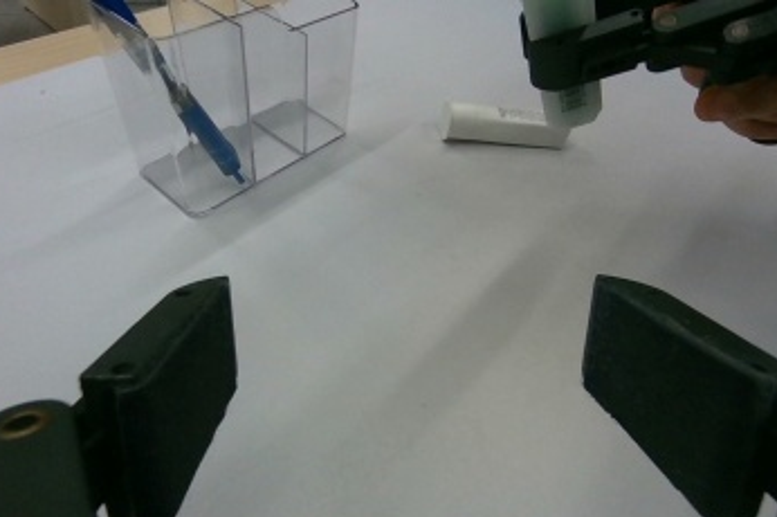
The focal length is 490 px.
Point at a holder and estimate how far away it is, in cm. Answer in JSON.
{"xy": [241, 64], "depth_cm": 23.1}
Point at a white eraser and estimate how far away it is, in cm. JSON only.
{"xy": [472, 122], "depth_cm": 33.0}
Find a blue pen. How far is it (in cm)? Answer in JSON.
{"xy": [198, 124], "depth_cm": 23.5}
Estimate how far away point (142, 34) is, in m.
0.203
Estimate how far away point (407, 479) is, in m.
0.194
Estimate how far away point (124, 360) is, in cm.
6.7
